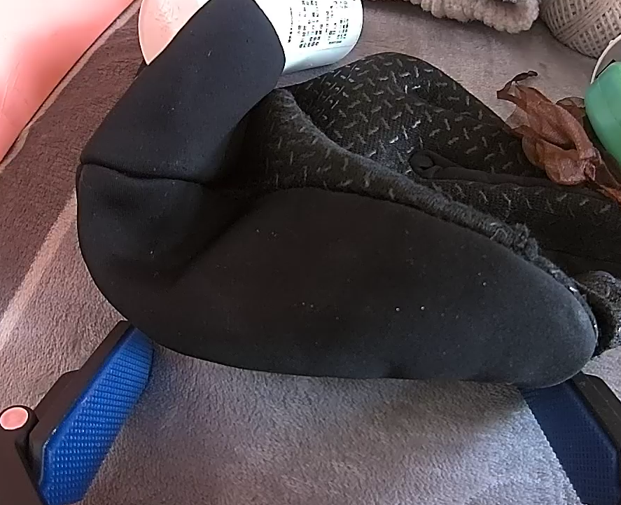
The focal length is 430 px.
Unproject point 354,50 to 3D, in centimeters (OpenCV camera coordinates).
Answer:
(1.4, -6.3, 12.5)

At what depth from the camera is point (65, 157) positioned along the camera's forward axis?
11.7cm

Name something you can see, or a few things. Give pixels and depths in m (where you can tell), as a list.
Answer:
- twine ball [600, 2]: 0.108 m
- white bottle [314, 12]: 0.093 m
- black glove [328, 205]

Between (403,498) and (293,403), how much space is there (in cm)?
3.4

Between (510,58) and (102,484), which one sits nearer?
(102,484)

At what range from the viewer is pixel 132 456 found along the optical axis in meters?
0.087

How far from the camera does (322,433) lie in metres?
0.093

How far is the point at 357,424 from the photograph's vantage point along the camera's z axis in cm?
9.4

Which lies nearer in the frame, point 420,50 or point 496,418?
point 496,418

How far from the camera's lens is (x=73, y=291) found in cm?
10.1

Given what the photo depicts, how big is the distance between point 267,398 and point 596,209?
0.266ft

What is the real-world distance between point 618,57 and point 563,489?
4.79 inches

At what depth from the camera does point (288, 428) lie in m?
0.094

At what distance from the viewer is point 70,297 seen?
10.0cm

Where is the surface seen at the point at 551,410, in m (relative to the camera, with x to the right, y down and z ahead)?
(0.049, 0.035, 0.076)

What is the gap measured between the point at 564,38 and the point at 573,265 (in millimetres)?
102

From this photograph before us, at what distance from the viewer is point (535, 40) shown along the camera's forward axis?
0.425 feet

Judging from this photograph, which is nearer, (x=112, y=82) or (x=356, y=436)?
(x=356, y=436)
